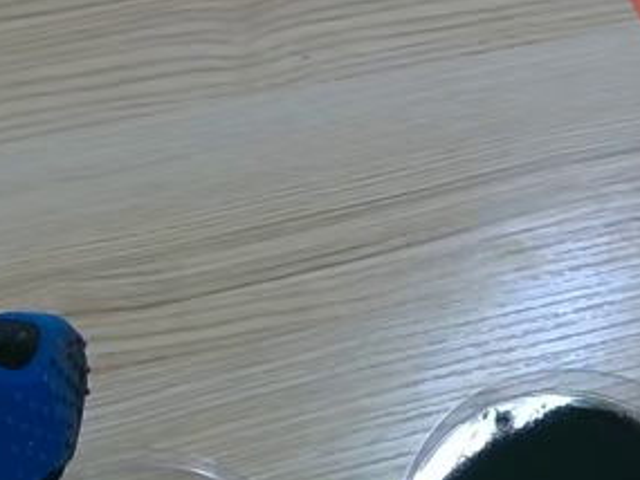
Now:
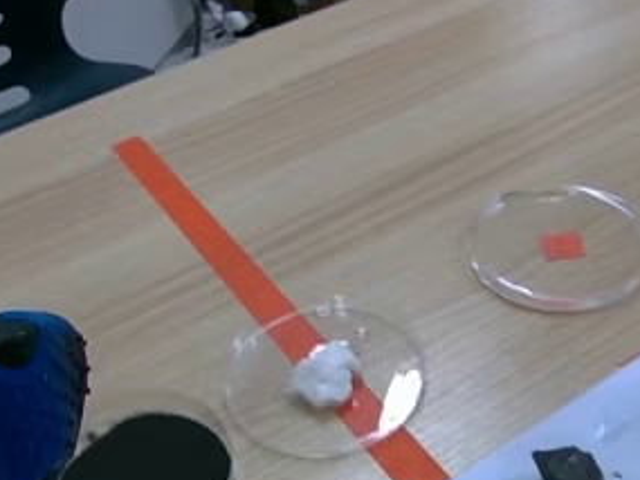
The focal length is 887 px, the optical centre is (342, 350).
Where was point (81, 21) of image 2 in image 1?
out of view
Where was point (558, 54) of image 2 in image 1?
out of view
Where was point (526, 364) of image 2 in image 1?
out of view
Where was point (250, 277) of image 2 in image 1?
out of view
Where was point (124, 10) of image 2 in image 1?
out of view
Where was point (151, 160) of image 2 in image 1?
out of view
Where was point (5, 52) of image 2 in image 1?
out of view
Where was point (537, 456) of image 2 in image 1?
out of view
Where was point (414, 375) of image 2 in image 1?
out of view
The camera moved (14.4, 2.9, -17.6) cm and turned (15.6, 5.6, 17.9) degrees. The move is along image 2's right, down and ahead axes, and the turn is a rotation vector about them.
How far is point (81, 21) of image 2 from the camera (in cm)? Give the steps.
Match in image 1: out of view, so can't triangulate
Estimated depth ≈ 191.3 cm
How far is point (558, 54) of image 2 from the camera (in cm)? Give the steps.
Match in image 1: out of view, so can't triangulate
Estimated depth ≈ 58.3 cm
